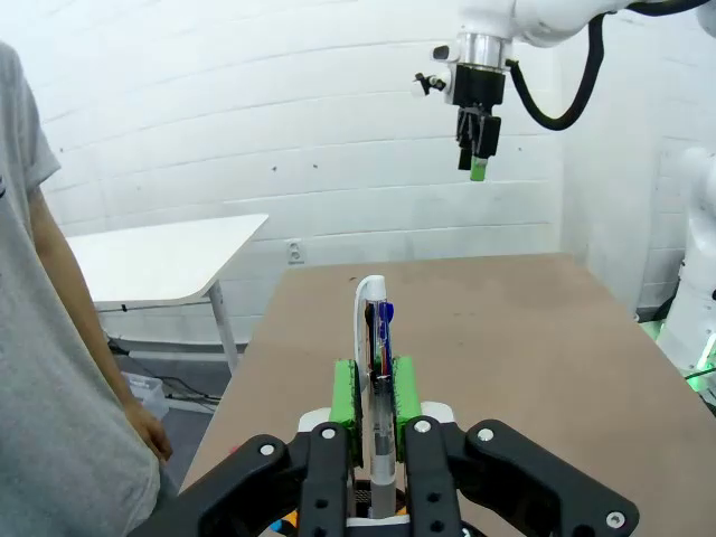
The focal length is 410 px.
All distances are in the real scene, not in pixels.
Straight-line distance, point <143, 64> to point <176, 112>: 29.5 centimeters.
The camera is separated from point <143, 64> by 147.2 centimeters.
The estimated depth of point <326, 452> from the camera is 9.7 centimeters.
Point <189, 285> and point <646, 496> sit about 82.7 centimeters from each other.
